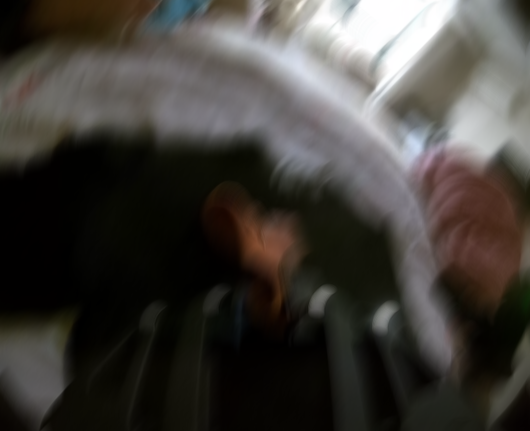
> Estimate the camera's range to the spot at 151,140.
Judging by eye, the spot at 151,140 is 17.8 centimeters from the camera.
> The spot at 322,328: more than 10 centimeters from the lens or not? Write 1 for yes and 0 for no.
0
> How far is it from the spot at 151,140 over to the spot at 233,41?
The Euclidean distance from the spot at 151,140 to the spot at 233,41 measures 77.5 centimeters.
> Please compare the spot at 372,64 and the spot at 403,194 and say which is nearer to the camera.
Between the spot at 372,64 and the spot at 403,194, the lens is nearest to the spot at 403,194.
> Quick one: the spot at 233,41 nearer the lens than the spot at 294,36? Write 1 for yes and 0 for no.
1
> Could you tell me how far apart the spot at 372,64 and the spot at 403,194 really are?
distance from the spot at 372,64 to the spot at 403,194 is roughly 334.0 centimeters
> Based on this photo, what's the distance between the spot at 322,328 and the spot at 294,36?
From the spot at 322,328 to the spot at 294,36 it is 251.7 centimeters.
